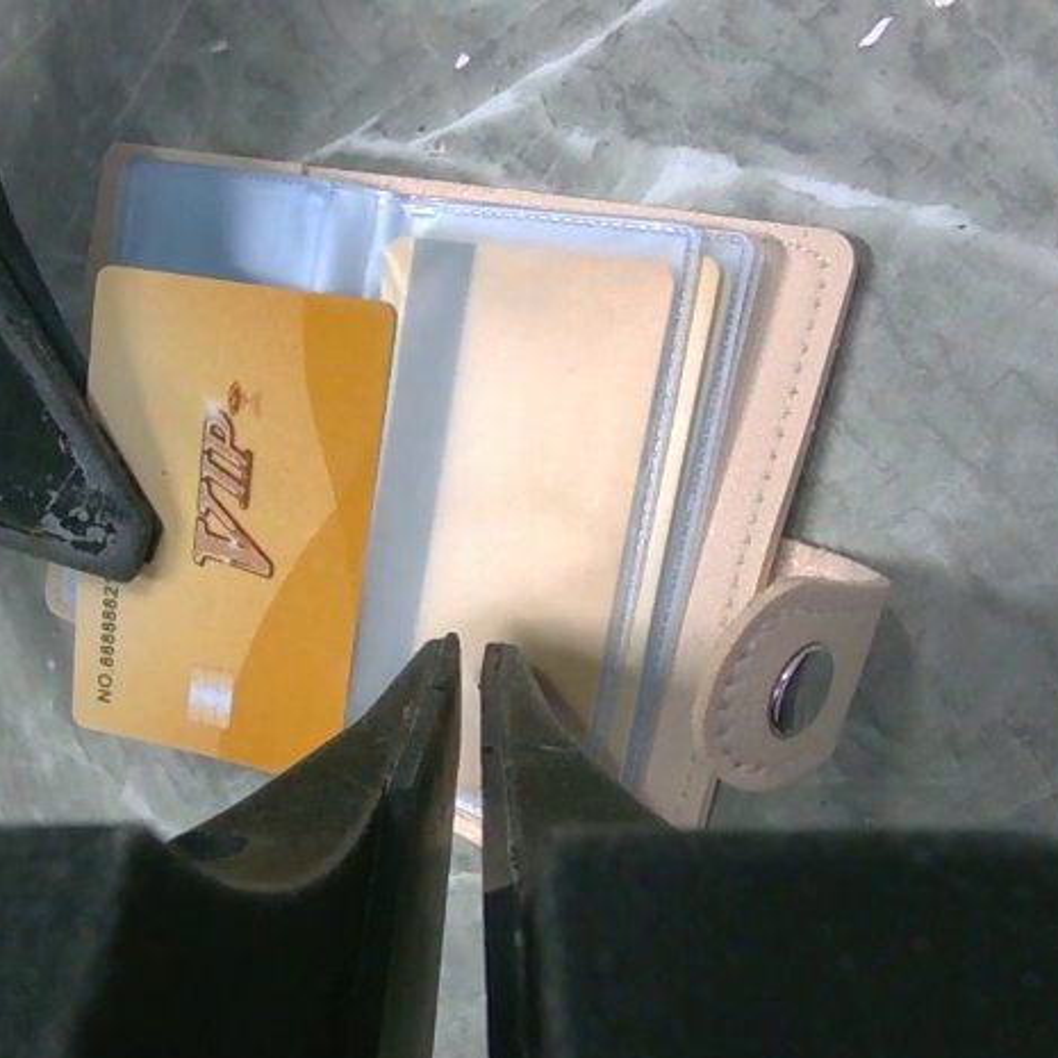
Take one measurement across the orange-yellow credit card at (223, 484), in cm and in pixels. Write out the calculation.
Real span ≈ 8.5 cm
Edges: (190, 749), (248, 286)
Apparent span = √((248 − 190)² + (749 − 286)²) = 467 px
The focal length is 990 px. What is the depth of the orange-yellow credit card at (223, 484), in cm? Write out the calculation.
Depth = focal length × real span / apparent span = 990 × 8.5 / 467 = 18.0 cm
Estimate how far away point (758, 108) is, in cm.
13.6
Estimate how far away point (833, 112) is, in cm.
13.1
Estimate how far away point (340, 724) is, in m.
0.174
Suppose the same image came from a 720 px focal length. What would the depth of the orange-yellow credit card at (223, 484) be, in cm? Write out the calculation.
Depth = focal length × real span / apparent span = 720 × 8.5 / 467 = 13.1 cm
